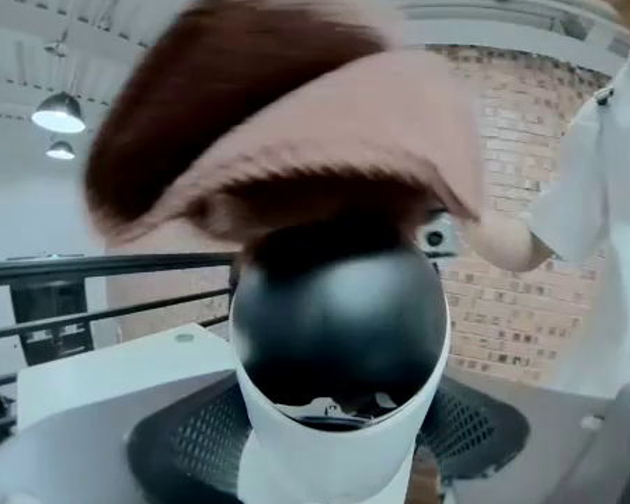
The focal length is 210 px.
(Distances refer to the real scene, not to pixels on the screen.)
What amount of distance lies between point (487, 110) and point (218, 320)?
6.364ft

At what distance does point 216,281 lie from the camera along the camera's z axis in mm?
1726

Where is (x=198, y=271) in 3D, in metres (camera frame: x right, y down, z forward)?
(-1.083, 0.171, 1.859)

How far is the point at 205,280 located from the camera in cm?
180.2

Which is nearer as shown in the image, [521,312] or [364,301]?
[364,301]

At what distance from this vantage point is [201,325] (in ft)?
3.779

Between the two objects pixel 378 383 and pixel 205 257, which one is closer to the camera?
pixel 378 383

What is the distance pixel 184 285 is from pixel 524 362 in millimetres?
2717

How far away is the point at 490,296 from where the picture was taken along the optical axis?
0.802 meters

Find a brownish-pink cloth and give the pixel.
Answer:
(278, 94)

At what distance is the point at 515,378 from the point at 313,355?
135.2 cm

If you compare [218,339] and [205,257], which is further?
[205,257]

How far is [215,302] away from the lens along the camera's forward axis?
1.739m

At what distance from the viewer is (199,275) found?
185.0 cm

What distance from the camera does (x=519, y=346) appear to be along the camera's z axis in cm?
71.1

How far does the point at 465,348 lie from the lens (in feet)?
2.778

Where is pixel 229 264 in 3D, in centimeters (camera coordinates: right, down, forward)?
(-53.2, 7.4, 128.3)

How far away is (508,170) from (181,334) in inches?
60.70
